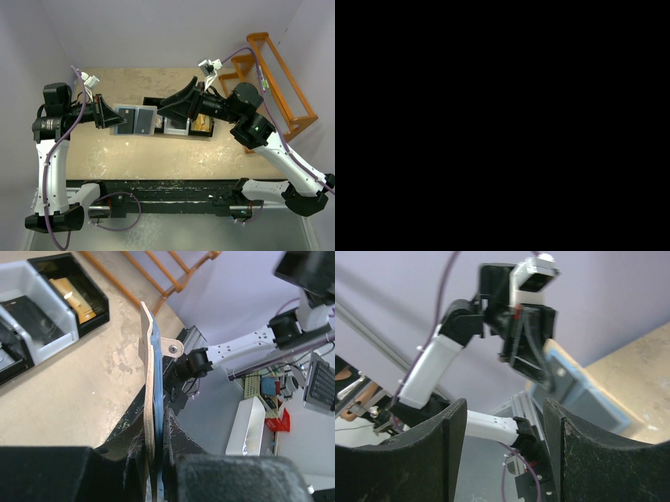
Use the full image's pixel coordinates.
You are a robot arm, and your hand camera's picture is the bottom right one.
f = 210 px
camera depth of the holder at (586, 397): 25.8cm
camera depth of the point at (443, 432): 9.2cm
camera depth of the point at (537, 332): 29.8cm
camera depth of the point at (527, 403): 84.3cm
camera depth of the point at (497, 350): 75.4cm
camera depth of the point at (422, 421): 44.8cm
